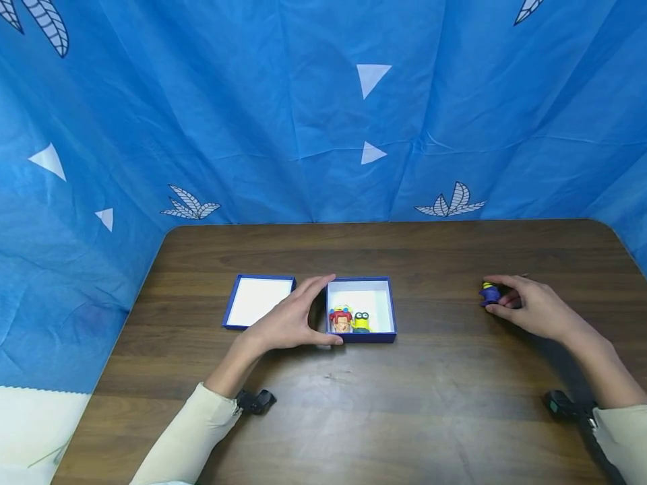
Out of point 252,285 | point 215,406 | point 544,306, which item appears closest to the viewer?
point 215,406

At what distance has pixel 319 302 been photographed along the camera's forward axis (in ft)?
2.01

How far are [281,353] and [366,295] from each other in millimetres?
200

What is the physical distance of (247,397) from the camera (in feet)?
1.55

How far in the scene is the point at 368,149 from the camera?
557mm

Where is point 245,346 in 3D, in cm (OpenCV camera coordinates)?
(-11.8, 17.5, 46.5)

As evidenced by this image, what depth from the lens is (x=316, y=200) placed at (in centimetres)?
67.8

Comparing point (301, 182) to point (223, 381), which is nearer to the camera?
point (223, 381)

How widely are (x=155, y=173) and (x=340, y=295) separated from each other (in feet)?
1.54

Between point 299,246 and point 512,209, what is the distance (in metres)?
0.47

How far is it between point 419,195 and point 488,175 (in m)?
0.13

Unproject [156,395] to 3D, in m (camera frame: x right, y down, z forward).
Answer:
(-0.291, 0.298, 0.532)

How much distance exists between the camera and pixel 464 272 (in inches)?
24.64

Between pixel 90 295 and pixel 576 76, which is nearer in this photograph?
pixel 576 76

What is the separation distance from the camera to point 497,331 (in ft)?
1.82

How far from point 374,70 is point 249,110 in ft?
0.64

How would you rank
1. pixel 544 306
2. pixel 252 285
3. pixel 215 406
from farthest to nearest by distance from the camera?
1. pixel 252 285
2. pixel 544 306
3. pixel 215 406

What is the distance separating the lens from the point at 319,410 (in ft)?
1.63

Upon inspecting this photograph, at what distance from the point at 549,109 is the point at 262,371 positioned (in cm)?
66.1

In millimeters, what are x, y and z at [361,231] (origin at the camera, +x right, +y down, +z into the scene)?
(88, -27, 714)

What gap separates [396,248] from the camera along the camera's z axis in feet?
2.25

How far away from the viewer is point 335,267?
2.184 feet

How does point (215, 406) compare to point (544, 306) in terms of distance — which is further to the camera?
point (544, 306)
